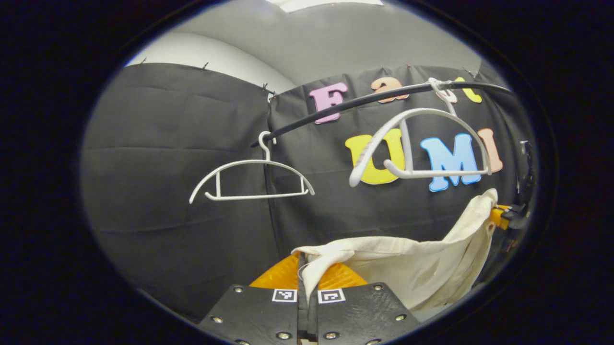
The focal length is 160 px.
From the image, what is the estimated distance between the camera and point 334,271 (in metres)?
0.10

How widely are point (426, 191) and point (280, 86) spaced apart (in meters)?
2.28

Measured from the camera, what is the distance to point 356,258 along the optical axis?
0.13 meters

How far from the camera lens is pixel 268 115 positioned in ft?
3.74

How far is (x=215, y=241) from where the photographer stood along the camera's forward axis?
58.5cm

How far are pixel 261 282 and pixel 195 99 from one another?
1.03 metres

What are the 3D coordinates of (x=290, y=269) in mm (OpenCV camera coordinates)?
(-14, 88, 105)

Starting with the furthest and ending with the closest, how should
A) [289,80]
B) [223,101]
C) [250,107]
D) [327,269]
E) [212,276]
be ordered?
1. [289,80]
2. [250,107]
3. [223,101]
4. [212,276]
5. [327,269]

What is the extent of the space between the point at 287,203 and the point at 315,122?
2.079 ft

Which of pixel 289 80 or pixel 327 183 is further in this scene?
pixel 289 80

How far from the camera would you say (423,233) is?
52.9 cm

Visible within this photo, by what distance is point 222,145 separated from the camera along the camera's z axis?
2.508 feet

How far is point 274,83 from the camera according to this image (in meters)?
1.77

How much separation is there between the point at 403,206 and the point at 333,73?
98.58 inches

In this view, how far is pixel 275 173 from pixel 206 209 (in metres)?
0.52

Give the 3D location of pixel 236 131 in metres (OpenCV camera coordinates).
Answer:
(-0.449, -0.317, 0.867)

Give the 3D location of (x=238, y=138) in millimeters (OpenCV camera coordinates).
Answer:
(-430, -261, 868)

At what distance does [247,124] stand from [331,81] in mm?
739

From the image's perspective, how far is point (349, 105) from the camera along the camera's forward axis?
276 mm

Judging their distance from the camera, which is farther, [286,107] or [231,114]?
[286,107]

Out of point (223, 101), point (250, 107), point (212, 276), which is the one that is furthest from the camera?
point (250, 107)

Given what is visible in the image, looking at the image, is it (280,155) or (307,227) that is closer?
(307,227)

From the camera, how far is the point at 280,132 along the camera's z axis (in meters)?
0.39
